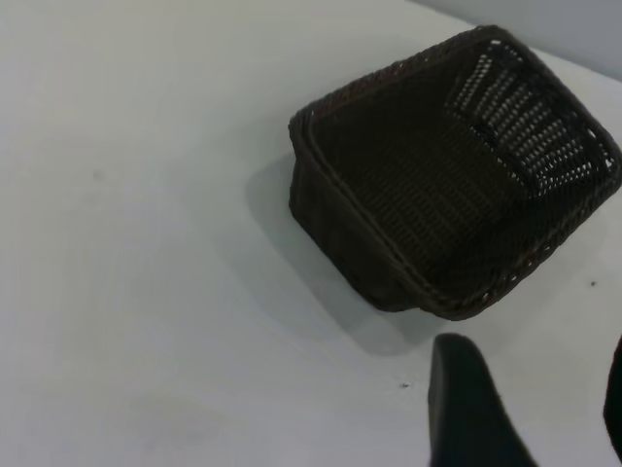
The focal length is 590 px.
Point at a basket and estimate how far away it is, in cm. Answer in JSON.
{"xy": [454, 164], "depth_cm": 59.0}
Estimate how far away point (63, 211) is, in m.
0.451
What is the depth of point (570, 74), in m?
0.757
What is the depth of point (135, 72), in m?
0.533
